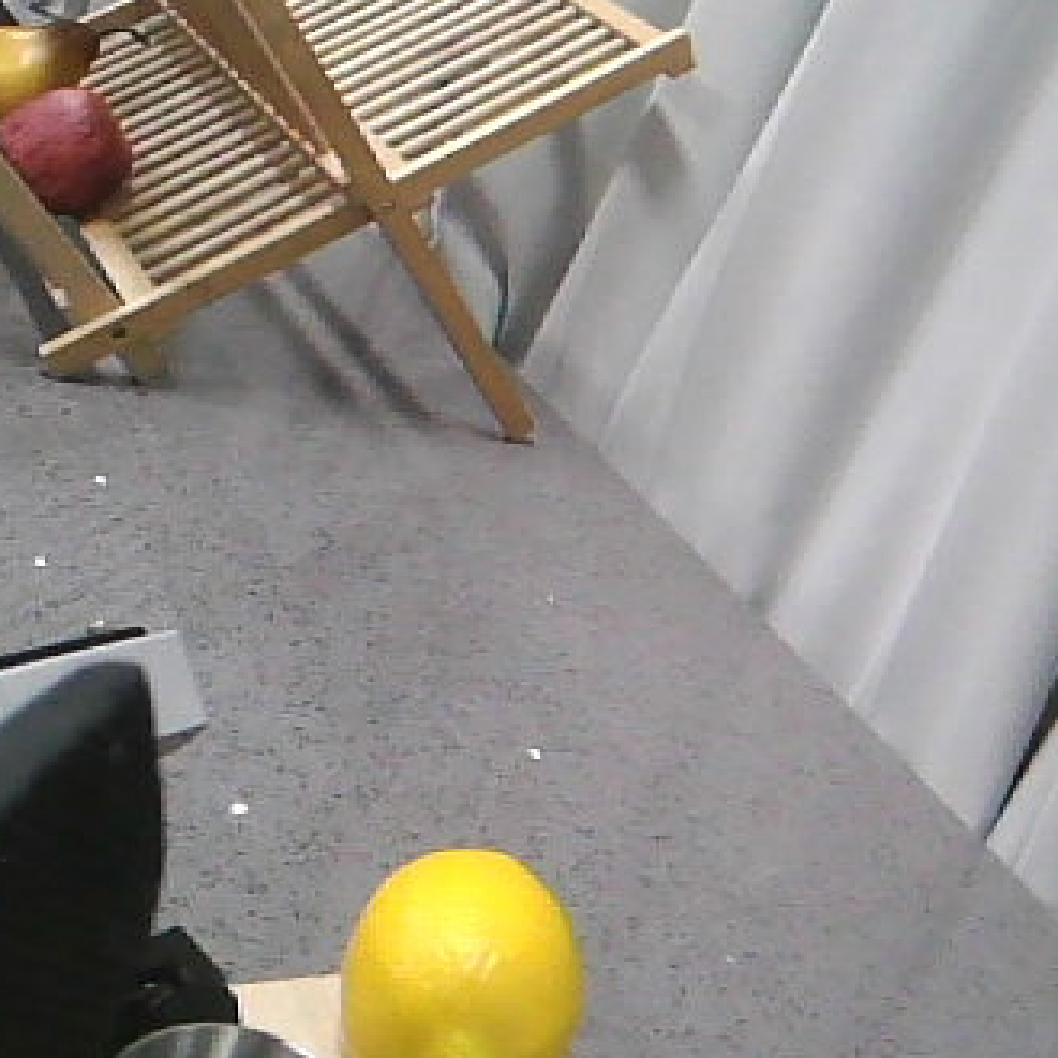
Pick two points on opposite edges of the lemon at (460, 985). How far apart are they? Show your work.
Physical size ≈ 6.3 cm
Endpoints: (345, 985), (583, 985)
Size in pixels = 583 − 345 = 238 px
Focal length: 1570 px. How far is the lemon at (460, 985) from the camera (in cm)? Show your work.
Distance = focal length × physical size / size in pixels = 1570 × 6.3 / 238 = 41.6 cm
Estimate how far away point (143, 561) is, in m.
0.68
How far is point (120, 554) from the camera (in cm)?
67.8
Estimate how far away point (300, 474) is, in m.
0.82
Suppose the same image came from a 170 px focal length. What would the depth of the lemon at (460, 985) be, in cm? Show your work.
Distance = focal length × physical size / size in pixels = 170 × 6.3 / 238 = 4.5 cm
